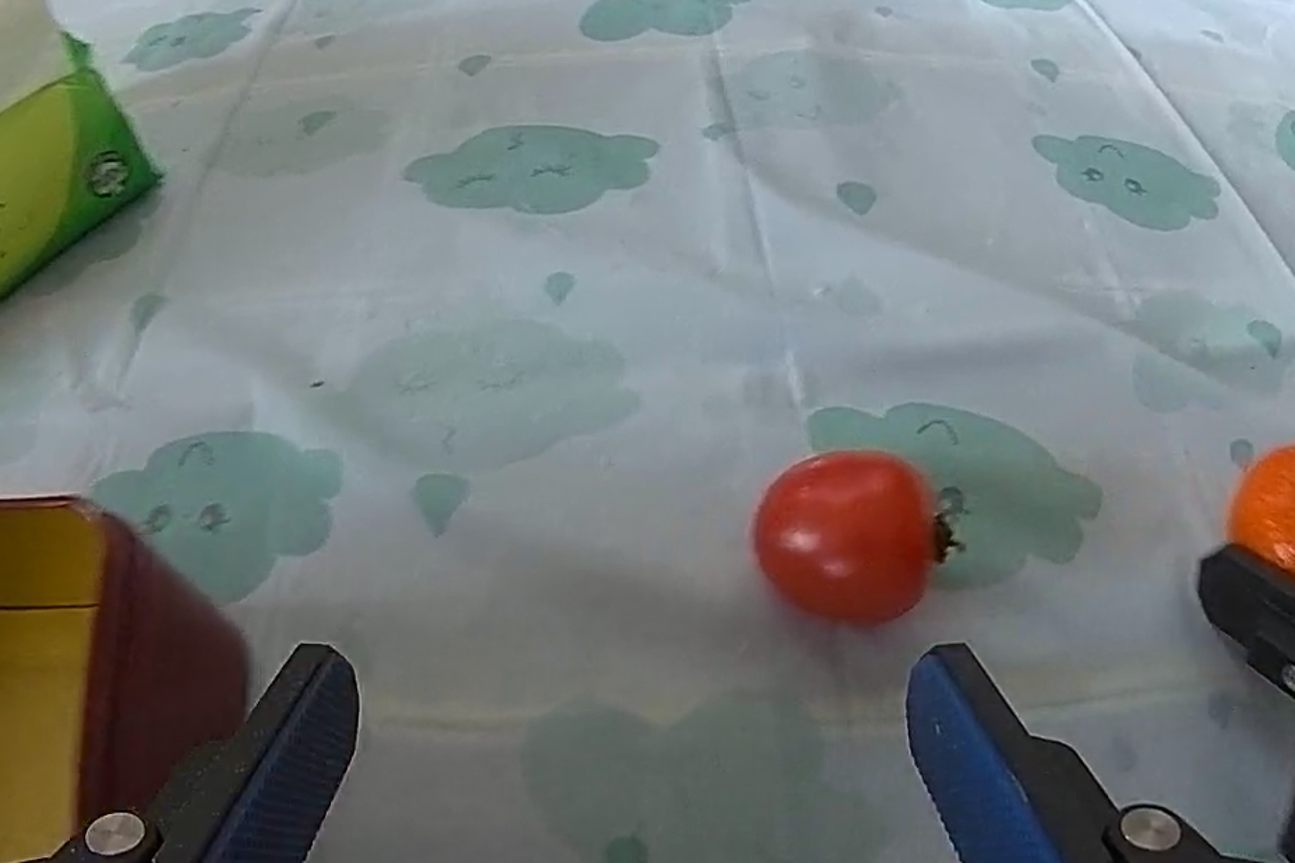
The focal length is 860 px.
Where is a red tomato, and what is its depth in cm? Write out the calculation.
Pixel: (844, 534)
Opposite edges: (751, 537), (941, 537)
Size in pixels = 941 - 751 = 190 px
Real size: about 3.4 cm
Depth = focal length * real size / size in pixels = 860 * 3.4 / 190 = 15.4 cm
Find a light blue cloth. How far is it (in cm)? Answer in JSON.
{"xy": [557, 205], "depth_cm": 22.7}
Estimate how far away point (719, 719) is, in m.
0.149
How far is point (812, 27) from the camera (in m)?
0.279
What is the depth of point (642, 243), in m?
0.217
